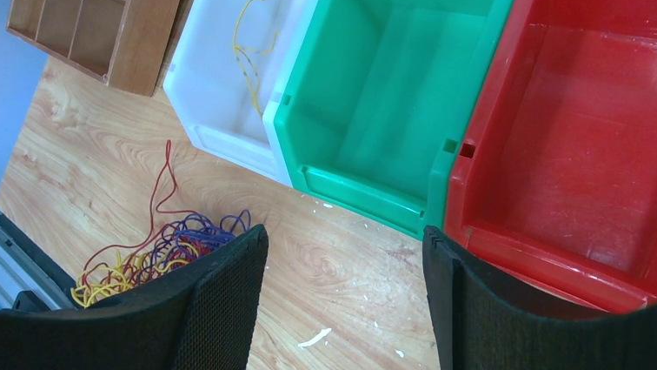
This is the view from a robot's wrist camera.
Q: From the fingertips, how far forward (along the gripper axis) is the organizer seen at (x=375, y=108)? Report lengths in centimeters.
A: It's 16.2 centimetres.
Q: In which direction and by how much should the end effector translate sideways to align with the white bin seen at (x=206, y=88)? Report lengths in centimeters.
A: Looks like 12.8 centimetres left.
Q: what sideways move puts the gripper in line with the organizer seen at (x=375, y=108)? Report lengths in centimeters.
A: For the organizer seen at (x=375, y=108): 1.8 centimetres right.
Q: How far in the gripper's pointing direction does the white bin lie beyond the fingertips? Report lengths in centimeters.
A: 19.1 centimetres or so.
